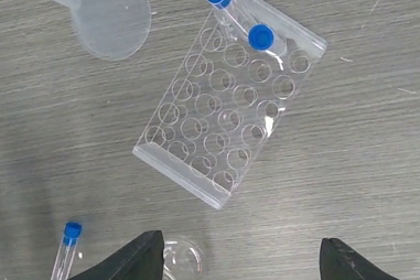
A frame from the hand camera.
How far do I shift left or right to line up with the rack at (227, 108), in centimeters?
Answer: left: 1.3 centimetres
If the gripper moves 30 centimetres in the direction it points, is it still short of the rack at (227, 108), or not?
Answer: no
